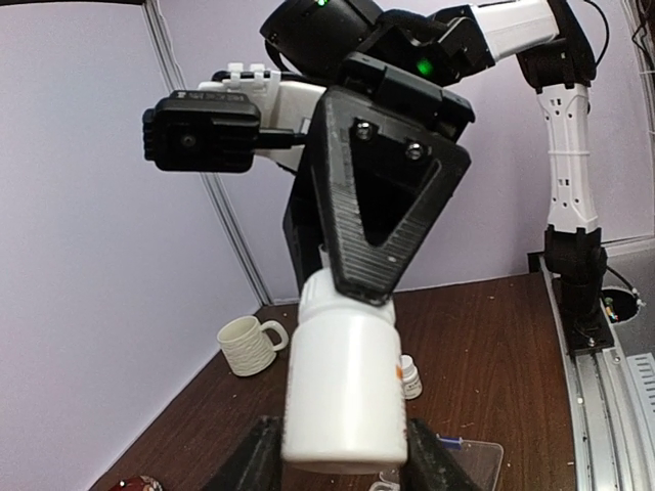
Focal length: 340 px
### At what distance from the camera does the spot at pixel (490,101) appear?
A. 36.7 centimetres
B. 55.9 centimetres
B

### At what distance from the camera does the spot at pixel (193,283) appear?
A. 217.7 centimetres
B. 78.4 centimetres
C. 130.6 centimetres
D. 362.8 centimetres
B

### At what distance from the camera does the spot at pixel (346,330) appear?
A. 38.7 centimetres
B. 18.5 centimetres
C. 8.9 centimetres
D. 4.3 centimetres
C

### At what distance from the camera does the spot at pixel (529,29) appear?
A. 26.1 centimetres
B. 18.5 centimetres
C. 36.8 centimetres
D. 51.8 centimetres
A

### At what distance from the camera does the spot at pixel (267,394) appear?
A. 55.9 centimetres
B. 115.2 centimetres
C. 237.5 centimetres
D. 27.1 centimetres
A

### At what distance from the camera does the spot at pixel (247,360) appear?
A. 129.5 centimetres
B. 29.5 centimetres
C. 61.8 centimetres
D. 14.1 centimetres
C

